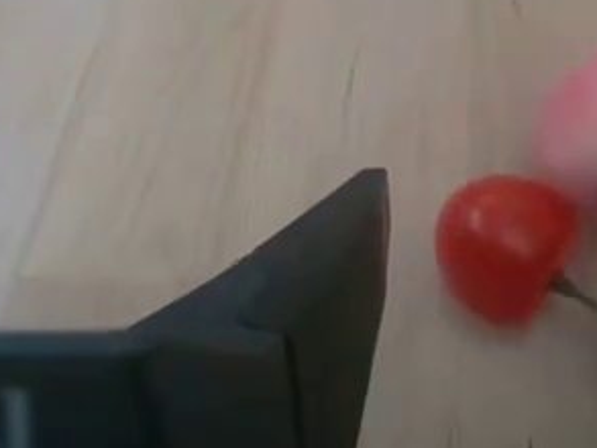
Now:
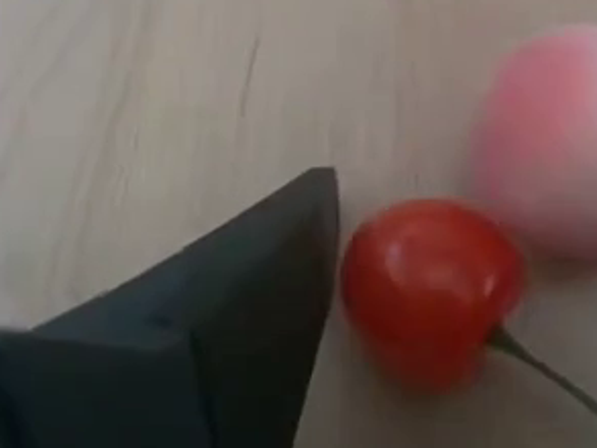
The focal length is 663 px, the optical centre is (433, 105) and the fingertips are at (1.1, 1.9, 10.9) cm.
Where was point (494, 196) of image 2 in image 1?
[555, 173]
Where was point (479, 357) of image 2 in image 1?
[545, 298]
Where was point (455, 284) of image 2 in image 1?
[524, 242]
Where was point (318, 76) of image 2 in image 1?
[406, 84]
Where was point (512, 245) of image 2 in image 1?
[569, 211]
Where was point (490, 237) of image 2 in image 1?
[551, 206]
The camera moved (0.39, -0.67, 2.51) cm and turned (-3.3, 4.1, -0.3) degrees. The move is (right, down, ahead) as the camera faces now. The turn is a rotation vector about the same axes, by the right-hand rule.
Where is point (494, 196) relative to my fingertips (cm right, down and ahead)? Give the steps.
Same point in image 1: (555, 173)
Lens distortion: small
With the camera's turn undone = (555, 173) rotated by (3.3, -4.1, 0.3) degrees = (506, 135)
Shift in y = 135 − 196 = -61 px
Pixels from centre = 135 − 105 = 30 px
Depth = (focal length × move down − pixels from centre × move ahead) ÷ shift = (663 × (-0.67) − 30 × 2.51) ÷ (-61) = (-444.21 − 75.3) ÷ (-61) = -519.51 ÷ (-61) = 8.5 cm
Right of the camera = (x − centre x) × depth ÷ focal length = (494 − 433) × 8.5 ÷ 663 = 0.8 cm
Down from the camera = (y − centre y) × depth ÷ focal length = (196 − 105) × 8.5 ÷ 663 = 1.2 cm
From the fingertips = (right, down, depth) − fingertips = (0.8, 1.2, 8.5) − (1.1, 1.9, 10.9) = (-0.3, -0.7, -2.4) cm
Between the fingers? maybe
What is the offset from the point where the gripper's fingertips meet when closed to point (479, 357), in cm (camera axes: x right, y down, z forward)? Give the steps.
Same point in image 1: (545, 298)
Lens distortion: small
With the camera's turn undone = (545, 298) rotated by (3.3, -4.1, 0.3) degrees = (495, 256)
Shift in y = 256 − 357 = -101 px
Pixels from centre = 256 − 105 = 151 px
Depth = (focal length × move down − pixels from centre × move ahead) ÷ shift = (663 × (-0.67) − 151 × 2.51) ÷ (-101) = (-444.21 − 379.01) ÷ (-101) = -823.22 ÷ (-101) = 8.2 cm
Right of the camera = (x − centre x) × depth ÷ focal length = (479 − 433) × 8.2 ÷ 663 = 0.6 cm
Down from the camera = (y − centre y) × depth ÷ focal length = (357 − 105) × 8.2 ÷ 663 = 3.1 cm
From the fingertips = (right, down, depth) − fingertips = (0.6, 3.1, 8.2) − (1.1, 1.9, 10.9) = (-0.5, 1.2, -2.7) cm
Between the fingers? maybe
